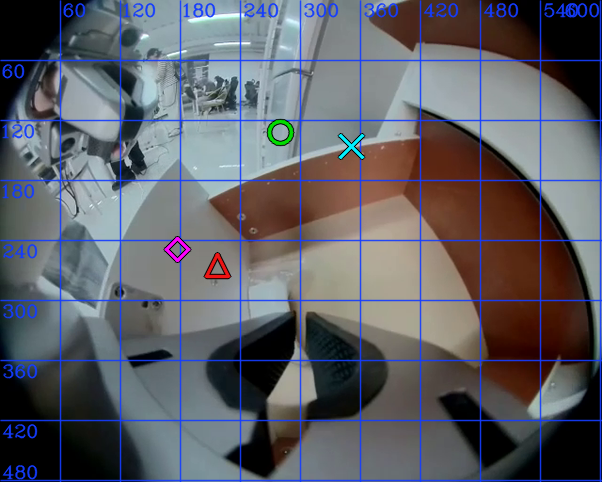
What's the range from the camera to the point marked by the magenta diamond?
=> about 0.092 m
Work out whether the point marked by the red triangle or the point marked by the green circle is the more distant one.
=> the point marked by the green circle
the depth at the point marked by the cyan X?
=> about 0.129 m
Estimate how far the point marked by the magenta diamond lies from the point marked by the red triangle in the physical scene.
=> about 0.049 m
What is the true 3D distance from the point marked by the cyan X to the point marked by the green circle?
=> about 0.421 m
